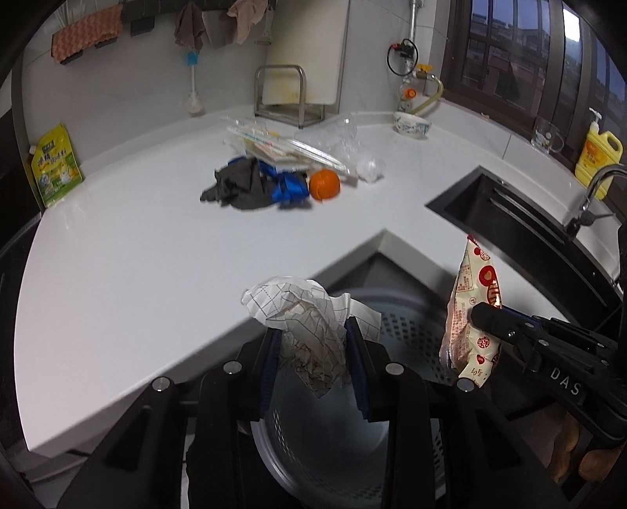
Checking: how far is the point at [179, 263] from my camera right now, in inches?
8.1 in
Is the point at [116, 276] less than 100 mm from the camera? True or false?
False
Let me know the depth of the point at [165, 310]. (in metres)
0.170 m
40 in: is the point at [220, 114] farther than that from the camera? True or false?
False
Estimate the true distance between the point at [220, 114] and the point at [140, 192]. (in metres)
0.402 m
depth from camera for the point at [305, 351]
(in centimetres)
11.3 cm
